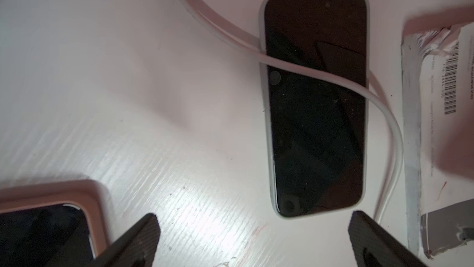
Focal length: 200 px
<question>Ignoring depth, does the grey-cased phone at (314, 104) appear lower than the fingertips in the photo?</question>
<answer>No.</answer>
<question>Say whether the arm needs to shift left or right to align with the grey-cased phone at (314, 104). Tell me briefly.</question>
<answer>Right for the grey-cased phone at (314, 104).</answer>
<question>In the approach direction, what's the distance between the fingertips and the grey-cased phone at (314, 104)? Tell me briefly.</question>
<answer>Roughly 0.063m ahead of the tips.</answer>
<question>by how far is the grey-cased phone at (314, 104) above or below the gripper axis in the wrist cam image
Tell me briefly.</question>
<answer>Nudge it 0.028m up.</answer>
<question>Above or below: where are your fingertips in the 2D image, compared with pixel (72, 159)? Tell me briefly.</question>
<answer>The fingertips appear below pixel (72, 159) in the 2D image.</answer>
